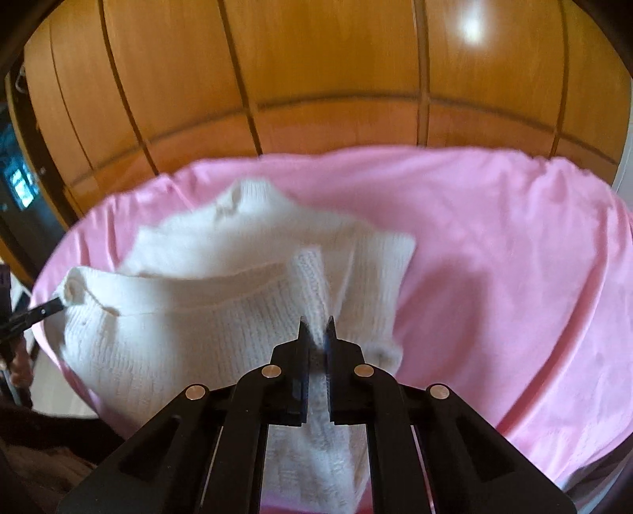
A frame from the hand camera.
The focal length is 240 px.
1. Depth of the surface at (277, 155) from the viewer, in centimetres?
Around 52.7 centimetres.
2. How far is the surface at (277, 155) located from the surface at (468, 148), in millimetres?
Best guess: 418 millimetres.
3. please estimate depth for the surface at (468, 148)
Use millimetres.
377 millimetres from the camera.
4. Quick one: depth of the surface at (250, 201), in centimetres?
Maybe 34.2 centimetres.
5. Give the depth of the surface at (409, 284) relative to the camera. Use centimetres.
Somewhere near 25.1 centimetres.
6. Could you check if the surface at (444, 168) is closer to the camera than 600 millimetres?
Yes
